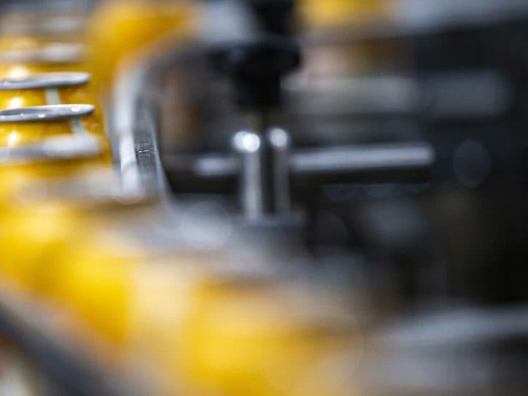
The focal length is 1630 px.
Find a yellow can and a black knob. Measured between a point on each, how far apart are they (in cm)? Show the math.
Yellow can: at (14, 179), depth: about 68.7 cm
Black knob: at (257, 69), depth: about 100.1 cm
Gap across the image: about 13.5 cm
Depth gap = 100.1 - 68.7 = 31.4 cm
Straight-line distance = sqrt(gap across the image^2 + depth gap^2) = sqrt(13.5^2 + 31.4^2) = 34.2 cm
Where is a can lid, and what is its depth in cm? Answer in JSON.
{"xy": [43, 151], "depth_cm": 69.4}
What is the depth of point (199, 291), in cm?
53.4
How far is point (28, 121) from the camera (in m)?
0.73
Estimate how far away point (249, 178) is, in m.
1.02
